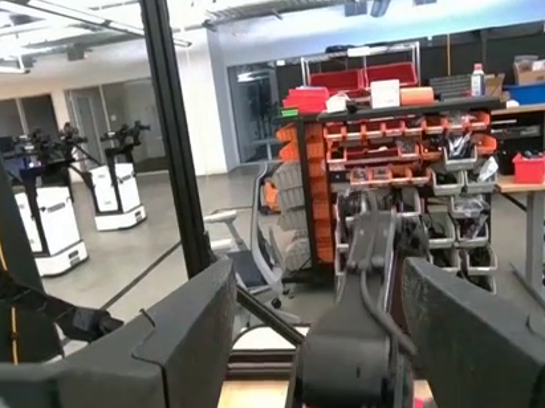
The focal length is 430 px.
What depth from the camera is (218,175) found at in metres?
5.346

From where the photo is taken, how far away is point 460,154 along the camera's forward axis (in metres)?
2.119

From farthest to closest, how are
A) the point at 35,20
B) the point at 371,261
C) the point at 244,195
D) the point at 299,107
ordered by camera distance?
the point at 35,20, the point at 244,195, the point at 299,107, the point at 371,261

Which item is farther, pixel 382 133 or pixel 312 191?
pixel 312 191

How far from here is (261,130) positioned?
209.71 inches

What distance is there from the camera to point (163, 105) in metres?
0.711

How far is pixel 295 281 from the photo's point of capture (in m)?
2.928

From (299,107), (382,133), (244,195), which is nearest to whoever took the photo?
(382,133)

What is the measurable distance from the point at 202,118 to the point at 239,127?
47.8cm

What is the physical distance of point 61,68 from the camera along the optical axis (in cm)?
492.1

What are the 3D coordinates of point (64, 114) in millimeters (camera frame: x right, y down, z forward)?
(-2394, -1031, 4919)

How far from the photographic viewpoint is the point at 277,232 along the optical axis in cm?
315.3

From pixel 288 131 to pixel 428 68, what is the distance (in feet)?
8.550

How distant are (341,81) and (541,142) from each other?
5.854ft

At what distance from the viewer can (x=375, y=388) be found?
0.886 feet

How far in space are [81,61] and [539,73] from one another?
4.780m

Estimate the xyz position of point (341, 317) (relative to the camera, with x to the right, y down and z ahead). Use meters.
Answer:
(0.052, 0.085, 0.320)

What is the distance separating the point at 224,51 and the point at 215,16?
0.428 metres

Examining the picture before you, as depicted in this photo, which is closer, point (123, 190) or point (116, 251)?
point (116, 251)

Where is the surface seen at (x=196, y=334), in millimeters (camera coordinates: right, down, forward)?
(-13, 22, 72)

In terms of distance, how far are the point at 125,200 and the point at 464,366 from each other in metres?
5.159

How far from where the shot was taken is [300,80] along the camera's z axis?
5001 millimetres

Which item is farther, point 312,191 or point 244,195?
point 244,195
